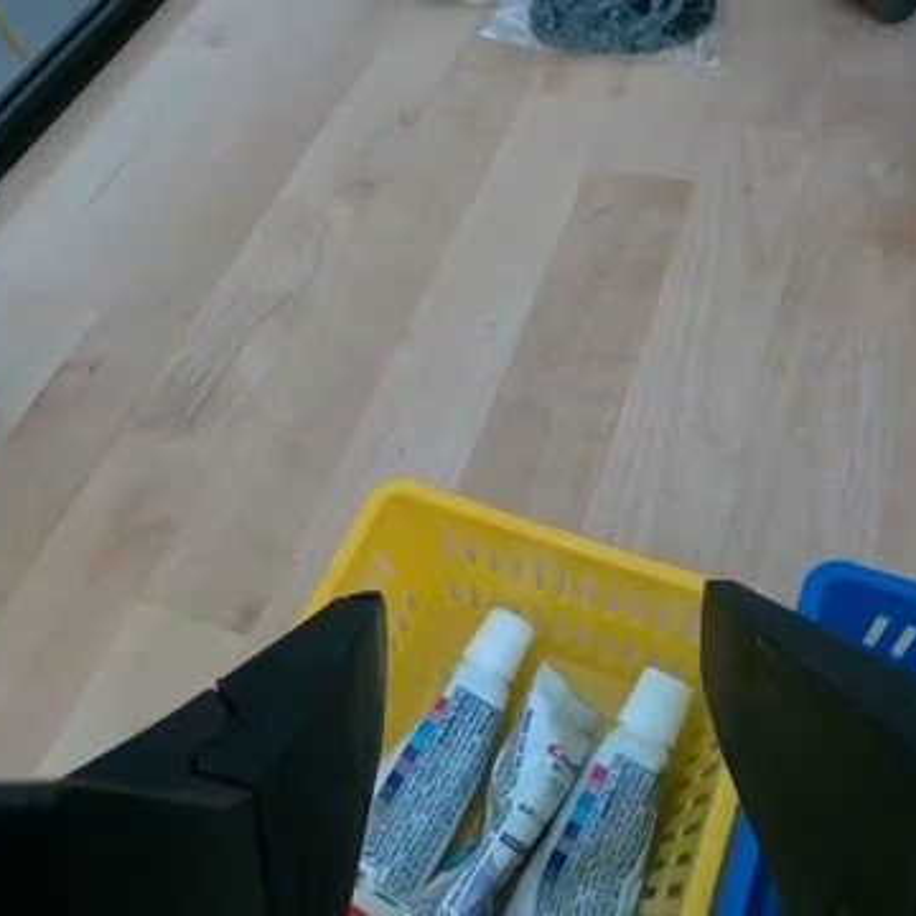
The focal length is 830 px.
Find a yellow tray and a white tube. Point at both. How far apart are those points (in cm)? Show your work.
Yellow tray: pixel (451, 558), depth ≈ 24.9 cm
White tube: pixel (583, 876), depth ≈ 21.1 cm
Gap in the image plane ≈ 8.5 cm
Depth gap = 24.9 − 21.1 = 3.8 cm
Total distance = √(gap in the image plane² + depth gap²) = √(8.5² + 3.8²) = 9.3 cm
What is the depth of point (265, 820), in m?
0.061
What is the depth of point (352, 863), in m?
0.087
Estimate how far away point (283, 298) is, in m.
0.361
